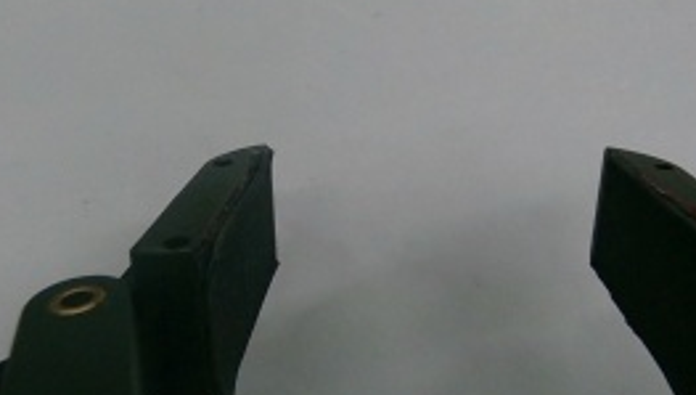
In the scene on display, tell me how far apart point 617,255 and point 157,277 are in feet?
0.229

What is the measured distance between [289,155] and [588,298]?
0.076m

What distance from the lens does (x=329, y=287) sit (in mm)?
123

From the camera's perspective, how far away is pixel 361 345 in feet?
0.383

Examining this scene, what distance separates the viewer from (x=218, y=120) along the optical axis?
14.8 centimetres

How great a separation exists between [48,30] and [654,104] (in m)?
0.172

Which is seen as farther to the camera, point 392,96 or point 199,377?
point 392,96

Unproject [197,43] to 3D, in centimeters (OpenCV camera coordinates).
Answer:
(-4.3, -4.4, 16.3)

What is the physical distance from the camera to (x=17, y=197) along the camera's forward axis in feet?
0.443

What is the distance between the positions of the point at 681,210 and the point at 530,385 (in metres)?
0.051

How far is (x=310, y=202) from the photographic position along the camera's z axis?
0.442 ft

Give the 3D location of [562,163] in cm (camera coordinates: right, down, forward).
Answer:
(5.4, -0.9, 14.1)

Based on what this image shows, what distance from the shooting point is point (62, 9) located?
0.170m

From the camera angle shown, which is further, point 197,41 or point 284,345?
point 197,41

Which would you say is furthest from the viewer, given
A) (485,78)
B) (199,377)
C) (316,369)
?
(485,78)

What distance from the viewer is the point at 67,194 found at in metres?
0.135

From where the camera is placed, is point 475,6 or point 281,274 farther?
point 475,6

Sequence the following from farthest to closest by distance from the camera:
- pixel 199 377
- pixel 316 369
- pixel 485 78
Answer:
pixel 485 78, pixel 316 369, pixel 199 377

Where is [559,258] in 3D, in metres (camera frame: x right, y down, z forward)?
(0.047, 0.014, 0.127)

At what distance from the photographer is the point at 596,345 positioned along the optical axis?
116 mm

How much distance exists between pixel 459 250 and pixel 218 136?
6.5 cm

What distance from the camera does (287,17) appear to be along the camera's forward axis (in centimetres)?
16.9
